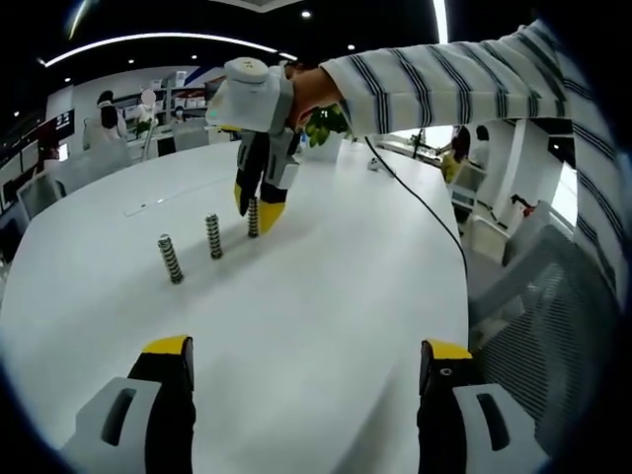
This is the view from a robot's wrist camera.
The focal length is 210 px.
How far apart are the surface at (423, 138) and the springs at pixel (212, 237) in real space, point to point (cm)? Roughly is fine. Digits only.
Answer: 316
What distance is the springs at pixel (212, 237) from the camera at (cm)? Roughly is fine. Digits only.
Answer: 22
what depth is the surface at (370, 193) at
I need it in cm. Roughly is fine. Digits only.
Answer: 52
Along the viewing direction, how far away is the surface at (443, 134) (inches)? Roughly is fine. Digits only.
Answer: 149
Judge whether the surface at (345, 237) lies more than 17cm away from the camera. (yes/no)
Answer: yes
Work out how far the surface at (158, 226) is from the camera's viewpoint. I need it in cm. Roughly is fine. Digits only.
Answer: 28
